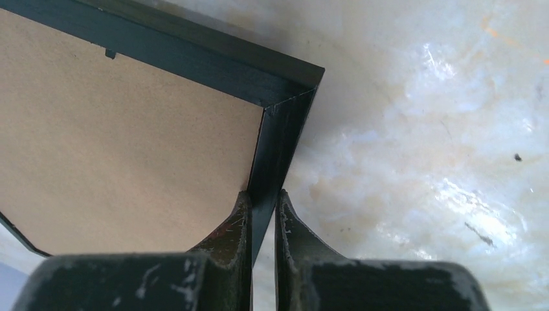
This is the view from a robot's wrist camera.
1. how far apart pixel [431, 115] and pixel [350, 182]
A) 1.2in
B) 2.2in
B
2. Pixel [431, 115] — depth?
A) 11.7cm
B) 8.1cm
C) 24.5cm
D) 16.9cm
A
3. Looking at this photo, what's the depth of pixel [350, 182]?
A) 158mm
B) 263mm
A
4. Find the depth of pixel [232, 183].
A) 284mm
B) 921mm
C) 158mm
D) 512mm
C
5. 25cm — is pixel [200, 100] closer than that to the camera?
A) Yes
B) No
A
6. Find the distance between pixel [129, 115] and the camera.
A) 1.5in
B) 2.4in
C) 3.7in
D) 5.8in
D
